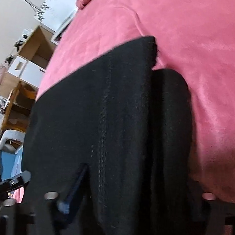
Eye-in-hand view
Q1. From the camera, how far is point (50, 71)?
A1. around 49.5cm

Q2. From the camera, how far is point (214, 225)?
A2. around 4.3cm

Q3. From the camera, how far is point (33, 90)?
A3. around 144.1cm

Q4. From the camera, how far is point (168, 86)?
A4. around 11.0cm

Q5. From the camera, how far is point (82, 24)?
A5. around 49.2cm

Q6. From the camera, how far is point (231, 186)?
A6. around 6.6cm

